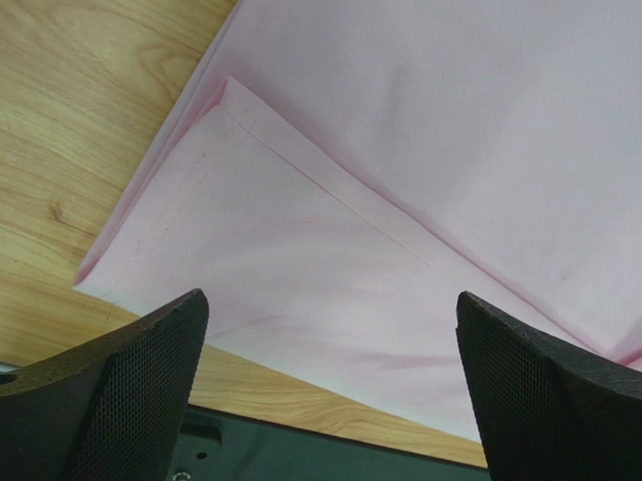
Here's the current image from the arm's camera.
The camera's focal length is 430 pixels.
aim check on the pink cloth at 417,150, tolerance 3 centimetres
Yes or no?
No
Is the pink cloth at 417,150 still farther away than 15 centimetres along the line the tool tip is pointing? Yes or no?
No
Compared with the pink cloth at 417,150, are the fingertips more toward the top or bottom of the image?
Bottom
